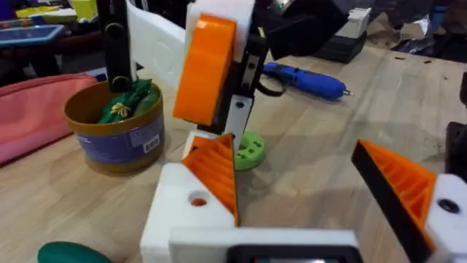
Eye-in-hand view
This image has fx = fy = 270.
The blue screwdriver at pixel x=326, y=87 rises 4.2 cm from the table.
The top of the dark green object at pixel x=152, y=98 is 10.6 cm above the table.
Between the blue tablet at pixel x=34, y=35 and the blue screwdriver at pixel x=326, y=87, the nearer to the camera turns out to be the blue screwdriver.
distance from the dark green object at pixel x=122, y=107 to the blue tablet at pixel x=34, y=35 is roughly 120.5 cm
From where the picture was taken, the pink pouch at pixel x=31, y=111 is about 44.5 cm away.
